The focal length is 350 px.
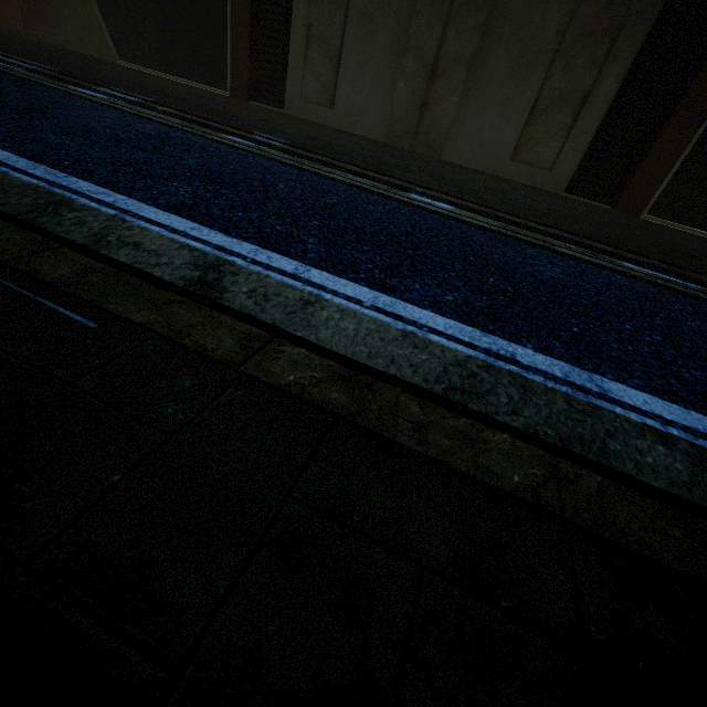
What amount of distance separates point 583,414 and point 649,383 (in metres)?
0.74

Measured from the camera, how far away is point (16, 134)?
321 centimetres

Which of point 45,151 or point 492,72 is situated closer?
point 45,151

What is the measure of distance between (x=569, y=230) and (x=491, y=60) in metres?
5.57

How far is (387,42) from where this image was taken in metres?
8.42

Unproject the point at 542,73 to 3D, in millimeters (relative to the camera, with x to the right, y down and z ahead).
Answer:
(4133, -6109, 7711)

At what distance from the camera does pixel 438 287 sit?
2.49m

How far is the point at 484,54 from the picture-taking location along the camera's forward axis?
25.9 feet

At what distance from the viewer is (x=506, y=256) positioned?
348 centimetres

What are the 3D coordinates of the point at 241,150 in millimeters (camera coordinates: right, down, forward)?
(-1519, -2746, 4789)

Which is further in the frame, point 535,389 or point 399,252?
point 399,252

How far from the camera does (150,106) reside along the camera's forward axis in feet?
19.9

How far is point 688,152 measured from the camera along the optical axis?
7.54 meters

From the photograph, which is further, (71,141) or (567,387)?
(71,141)

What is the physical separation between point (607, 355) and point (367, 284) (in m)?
1.57

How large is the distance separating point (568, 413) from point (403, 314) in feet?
3.17

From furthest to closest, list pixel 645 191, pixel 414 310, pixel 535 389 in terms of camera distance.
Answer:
pixel 645 191, pixel 414 310, pixel 535 389

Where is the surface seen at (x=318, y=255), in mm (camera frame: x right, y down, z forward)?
(-245, -688, 2488)

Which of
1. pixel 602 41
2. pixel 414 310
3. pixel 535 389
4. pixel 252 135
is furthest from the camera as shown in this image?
pixel 602 41

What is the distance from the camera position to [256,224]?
2.71m

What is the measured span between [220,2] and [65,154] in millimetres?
9811

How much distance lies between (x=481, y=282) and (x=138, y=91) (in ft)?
26.8

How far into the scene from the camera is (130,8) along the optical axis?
33.4 ft
